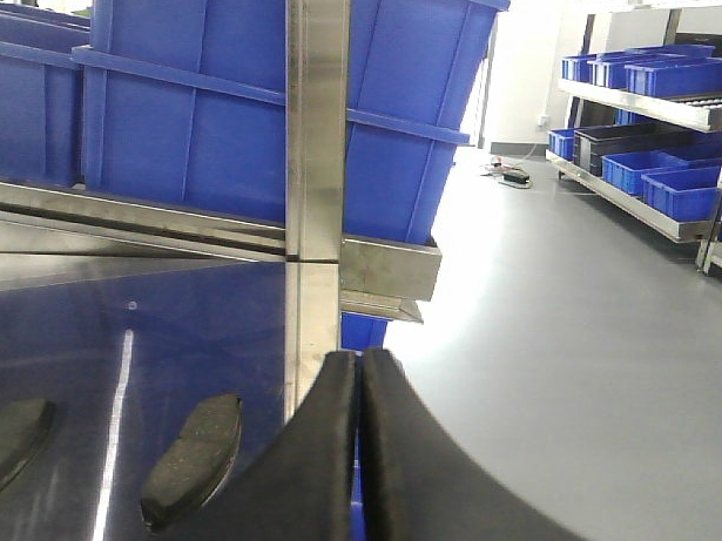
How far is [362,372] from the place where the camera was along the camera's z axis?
112 millimetres

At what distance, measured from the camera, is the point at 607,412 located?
204.7cm

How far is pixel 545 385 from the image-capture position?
7.146 feet

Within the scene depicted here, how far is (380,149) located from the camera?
724 millimetres

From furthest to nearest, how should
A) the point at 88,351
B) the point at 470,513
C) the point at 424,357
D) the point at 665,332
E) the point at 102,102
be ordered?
the point at 665,332, the point at 424,357, the point at 102,102, the point at 88,351, the point at 470,513

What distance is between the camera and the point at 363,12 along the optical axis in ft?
2.11

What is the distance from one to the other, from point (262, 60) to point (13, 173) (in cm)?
36.3

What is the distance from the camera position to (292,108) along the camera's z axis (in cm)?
60.5

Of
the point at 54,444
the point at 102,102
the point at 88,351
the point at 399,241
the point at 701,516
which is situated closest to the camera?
the point at 54,444

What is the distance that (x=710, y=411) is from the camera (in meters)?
2.08

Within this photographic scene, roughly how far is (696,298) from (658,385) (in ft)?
3.08

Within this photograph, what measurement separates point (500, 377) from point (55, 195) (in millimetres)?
1843

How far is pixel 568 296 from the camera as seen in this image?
2877 mm

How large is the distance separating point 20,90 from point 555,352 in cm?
215.6

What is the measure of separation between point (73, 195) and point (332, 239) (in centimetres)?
30.6

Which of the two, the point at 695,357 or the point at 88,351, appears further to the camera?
the point at 695,357

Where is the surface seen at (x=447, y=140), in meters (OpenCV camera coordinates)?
(0.108, -0.162, 0.716)

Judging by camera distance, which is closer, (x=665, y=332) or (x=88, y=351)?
(x=88, y=351)

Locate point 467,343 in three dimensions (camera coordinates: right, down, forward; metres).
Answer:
(0.445, 0.304, 2.433)

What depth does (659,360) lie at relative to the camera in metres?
2.37

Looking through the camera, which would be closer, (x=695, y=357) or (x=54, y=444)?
(x=54, y=444)

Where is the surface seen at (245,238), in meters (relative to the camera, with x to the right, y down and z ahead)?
(-0.139, -0.038, 0.698)

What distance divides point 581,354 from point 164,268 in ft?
6.92
